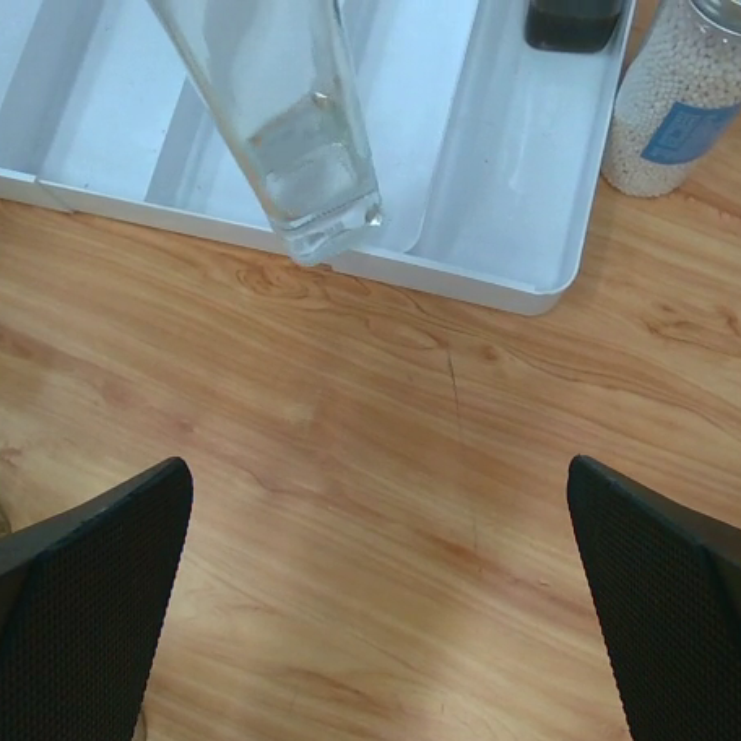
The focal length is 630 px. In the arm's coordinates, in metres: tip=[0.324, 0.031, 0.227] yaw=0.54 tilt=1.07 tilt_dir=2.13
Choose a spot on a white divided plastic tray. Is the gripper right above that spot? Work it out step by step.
White divided plastic tray: at (57, 104)
Where the gripper would land: (400, 500)
Offset right in the image ~ -0.220 m
Offset up in the image ~ 0.253 m
Image right, in the arm's axes = (cos(yaw), sin(yaw)) = (cos(0.54), sin(0.54)) = (0.858, 0.514)
Image up, in the arm's axes = (-sin(yaw), cos(yaw)) = (-0.514, 0.858)
Move = offset right * image right + offset up * image up = -0.220 * (0.858, 0.514) + 0.253 * (-0.514, 0.858) = (-0.319, 0.104) m
New position = tip + move = (0.324, 0.031) + (-0.319, 0.104) = (0.005, 0.135) m
Length of the move = sqrt((-0.319)**2 + 0.104**2) = 0.336 m
Lined up (within 0.02 m)? 0.336 >= 0.02, so no
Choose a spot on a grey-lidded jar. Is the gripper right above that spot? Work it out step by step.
Grey-lidded jar: at (707, 56)
Where the gripper would land: (400, 500)
Offset right in the image ~ 0.134 m
Offset up in the image ~ 0.179 m
Image right, in the arm's axes = (cos(yaw), sin(yaw)) = (cos(0.54), sin(0.54)) = (0.858, 0.514)
Image up, in the arm's axes = (-sin(yaw), cos(yaw)) = (-0.514, 0.858)
Move = offset right * image right + offset up * image up = 0.134 * (0.858, 0.514) + 0.179 * (-0.514, 0.858) = (0.023, 0.222) m
New position = tip + move = (0.324, 0.031) + (0.023, 0.222) = (0.347, 0.253) m
Length of the move = sqrt(0.023**2 + 0.222**2) = 0.223 m
Lined up (within 0.02 m)? 0.223 >= 0.02, so no
